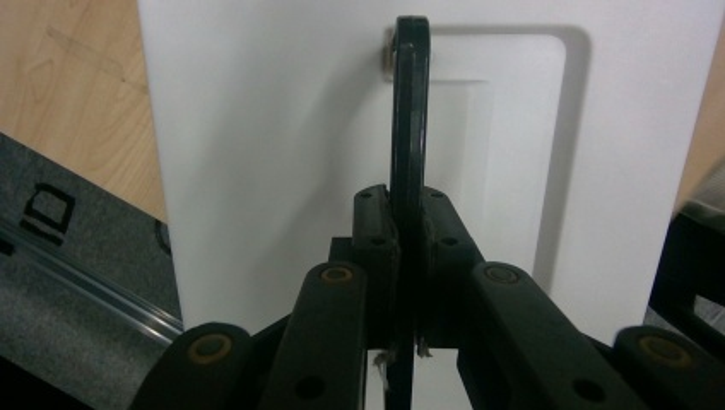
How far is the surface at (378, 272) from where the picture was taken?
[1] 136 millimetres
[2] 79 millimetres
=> [2]
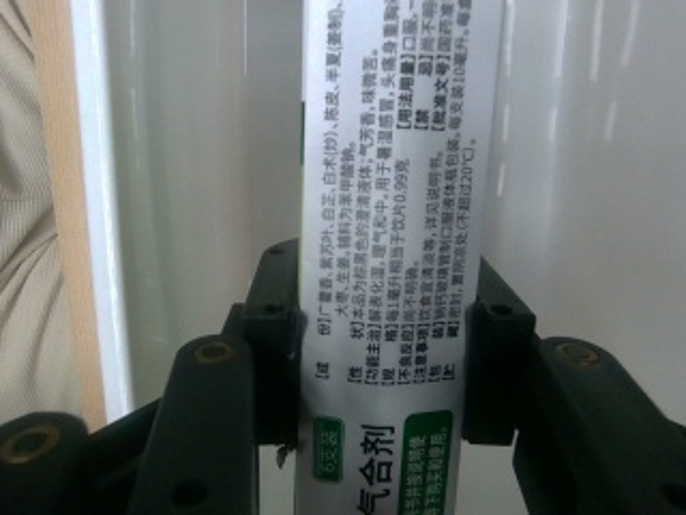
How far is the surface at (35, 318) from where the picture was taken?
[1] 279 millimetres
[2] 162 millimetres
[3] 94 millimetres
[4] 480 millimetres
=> [1]
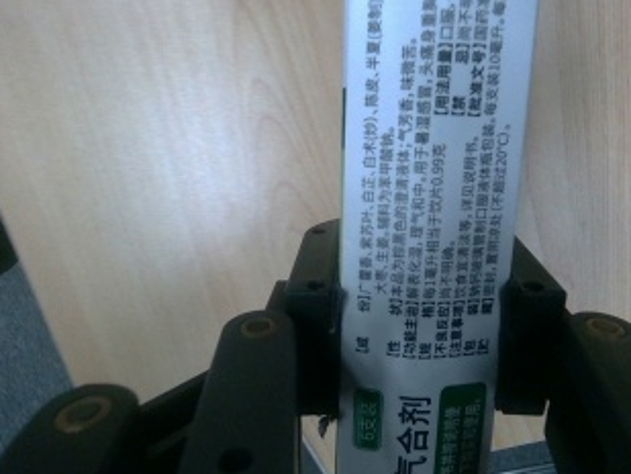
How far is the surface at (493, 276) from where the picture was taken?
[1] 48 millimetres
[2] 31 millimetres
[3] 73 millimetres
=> [3]
